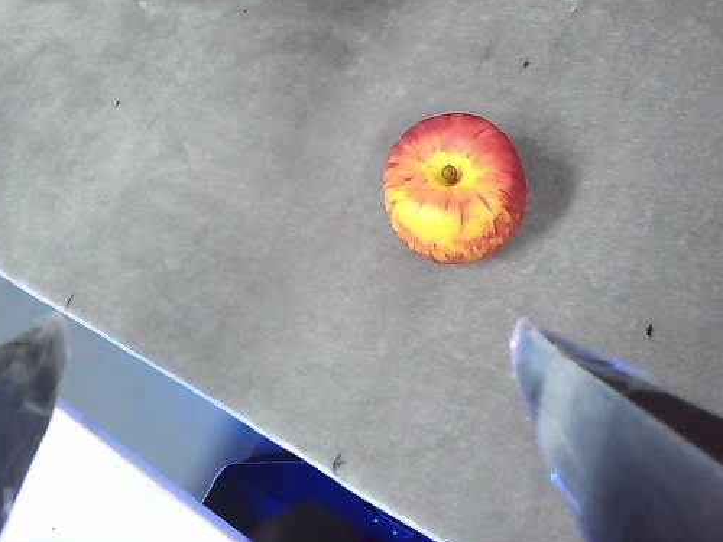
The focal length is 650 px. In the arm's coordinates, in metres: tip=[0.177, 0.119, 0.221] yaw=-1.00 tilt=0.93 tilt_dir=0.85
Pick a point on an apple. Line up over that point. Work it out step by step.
Apple: at (456, 187)
Going straight down, the gripper lands at: (450, 475)
Error right in the picture ≈ 0.026 m
Error up in the picture ≈ 0.115 m
Picture right, in the arm's axes = (cos(yaw), sin(yaw)) = (cos(-1.00), sin(-1.00)) = (0.540, -0.841)
Picture up, in the arm's axes = (-sin(yaw), cos(yaw)) = (0.841, 0.540)
Move = error right · picture right + error up · picture up = 0.026 · (0.540, -0.841) + 0.115 · (0.841, 0.540) = (0.111, 0.040) m
New position = tip + move = (0.177, 0.119) + (0.111, 0.040) = (0.288, 0.159) m
Length of the move = √(0.111² + 0.040²) = 0.118 m
Lined up before the move (within 0.02 m)? 0.118 ≥ 0.02, so no
